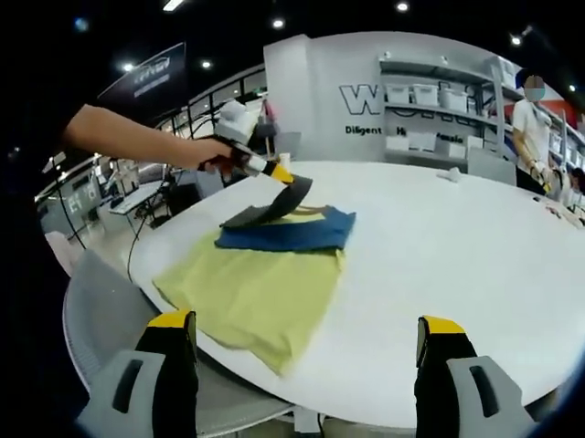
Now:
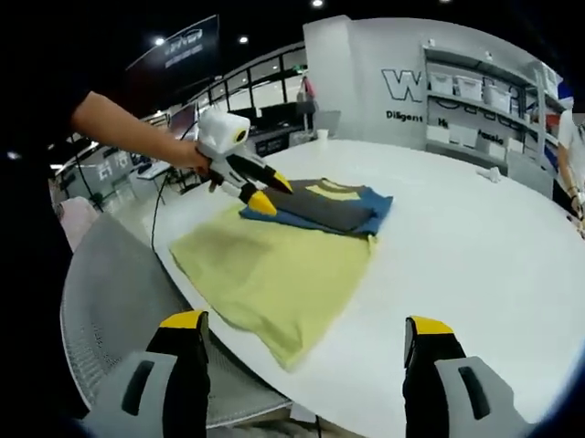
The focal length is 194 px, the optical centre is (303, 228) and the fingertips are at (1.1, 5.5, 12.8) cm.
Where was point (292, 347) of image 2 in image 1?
[282, 356]
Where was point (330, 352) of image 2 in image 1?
[317, 357]
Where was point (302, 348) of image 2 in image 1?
[292, 356]
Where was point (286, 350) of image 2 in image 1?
[278, 360]
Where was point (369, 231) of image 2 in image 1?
[337, 247]
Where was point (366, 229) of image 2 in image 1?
[333, 246]
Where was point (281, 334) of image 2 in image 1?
[272, 347]
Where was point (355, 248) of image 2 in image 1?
[325, 265]
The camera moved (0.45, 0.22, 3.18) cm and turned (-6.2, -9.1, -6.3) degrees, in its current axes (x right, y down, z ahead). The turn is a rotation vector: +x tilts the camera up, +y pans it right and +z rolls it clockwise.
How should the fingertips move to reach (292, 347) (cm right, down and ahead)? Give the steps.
Match in image 1: (282, 356)
Lens distortion: too large to triangulate
Estimated depth ≈ 17.2 cm
Right of the camera ≈ -1.2 cm
Down from the camera ≈ 12.3 cm
Offset = (right, down, depth) − fingertips = (-1.2, 12.3, 17.2) − (1.1, 5.5, 12.8) = (-2.3, 6.8, 4.4) cm
Would the fingertips close on that exact spot? no
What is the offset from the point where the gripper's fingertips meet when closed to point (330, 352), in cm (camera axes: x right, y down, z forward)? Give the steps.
Match in image 1: (317, 357)
Lens distortion: too large to triangulate
Estimated depth ≈ 17.0 cm
Right of the camera ≈ 2.8 cm
Down from the camera ≈ 13.0 cm
Offset = (right, down, depth) − fingertips = (2.8, 13.0, 17.0) − (1.1, 5.5, 12.8) = (1.7, 7.5, 4.2) cm
Would the fingertips close on that exact spot? no
